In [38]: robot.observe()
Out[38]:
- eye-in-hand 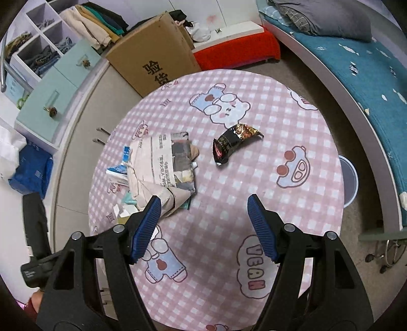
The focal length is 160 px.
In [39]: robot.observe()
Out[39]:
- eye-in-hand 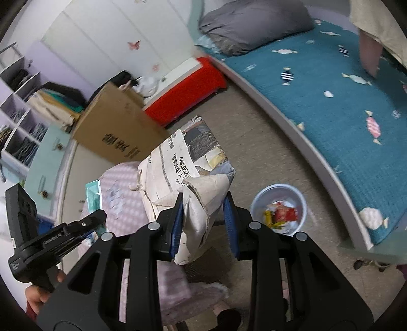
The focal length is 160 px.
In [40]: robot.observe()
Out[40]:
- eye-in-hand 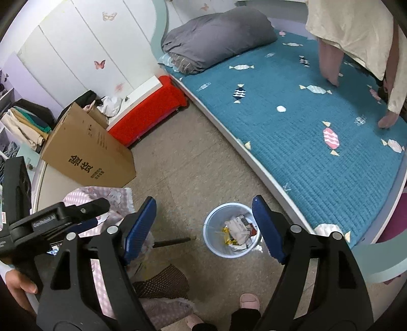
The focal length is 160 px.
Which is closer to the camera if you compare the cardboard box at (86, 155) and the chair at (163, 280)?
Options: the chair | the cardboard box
the chair
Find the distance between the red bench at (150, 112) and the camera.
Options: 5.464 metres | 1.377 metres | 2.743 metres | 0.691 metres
1.377 metres
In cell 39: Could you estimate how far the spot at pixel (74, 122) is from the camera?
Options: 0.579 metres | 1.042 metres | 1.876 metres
1.042 metres
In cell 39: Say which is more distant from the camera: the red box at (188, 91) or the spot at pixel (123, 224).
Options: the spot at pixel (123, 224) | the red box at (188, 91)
the red box at (188, 91)
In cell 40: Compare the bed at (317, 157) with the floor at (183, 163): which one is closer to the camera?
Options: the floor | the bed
the bed
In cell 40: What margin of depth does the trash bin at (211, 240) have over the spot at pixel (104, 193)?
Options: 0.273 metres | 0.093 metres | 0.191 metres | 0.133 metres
0.093 metres
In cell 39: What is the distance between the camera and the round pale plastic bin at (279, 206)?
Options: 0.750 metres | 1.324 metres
0.750 metres
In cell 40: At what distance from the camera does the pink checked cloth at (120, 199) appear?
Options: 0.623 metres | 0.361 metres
0.623 metres
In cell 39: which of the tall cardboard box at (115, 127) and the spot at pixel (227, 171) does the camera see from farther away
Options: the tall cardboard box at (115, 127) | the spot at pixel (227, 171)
the tall cardboard box at (115, 127)
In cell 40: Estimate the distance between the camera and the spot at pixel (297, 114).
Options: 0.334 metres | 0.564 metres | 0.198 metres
0.564 metres
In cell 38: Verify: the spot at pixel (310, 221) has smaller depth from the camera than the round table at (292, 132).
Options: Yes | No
Yes
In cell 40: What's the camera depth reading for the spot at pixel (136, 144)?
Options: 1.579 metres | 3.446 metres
1.579 metres
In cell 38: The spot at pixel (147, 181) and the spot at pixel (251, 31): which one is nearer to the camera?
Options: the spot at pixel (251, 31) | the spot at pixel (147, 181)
the spot at pixel (147, 181)
